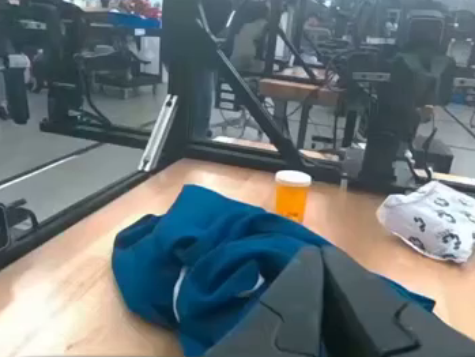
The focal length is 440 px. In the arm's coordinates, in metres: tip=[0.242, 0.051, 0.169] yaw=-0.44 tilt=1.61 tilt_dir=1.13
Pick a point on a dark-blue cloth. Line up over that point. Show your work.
Dark-blue cloth: at (202, 256)
Where the gripper would land: below the image
Gap right in the image ~ -0.055 m
Gap up in the image ~ 0.189 m
Image right, in the arm's axes = (cos(yaw), sin(yaw)) = (cos(-0.44), sin(-0.44)) = (0.905, -0.426)
Image up, in the arm's axes = (-sin(yaw), cos(yaw)) = (0.426, 0.905)
Move = gap right * image right + gap up * image up = -0.055 * (0.905, -0.426) + 0.189 * (0.426, 0.905) = (0.031, 0.194) m
Goal = tip + move = (0.242, 0.051) + (0.031, 0.194) = (0.273, 0.245) m
Length of the move = sqrt(0.031**2 + 0.194**2) = 0.196 m
Lined up before the move (within 0.02 m)? 0.196 >= 0.02, so no
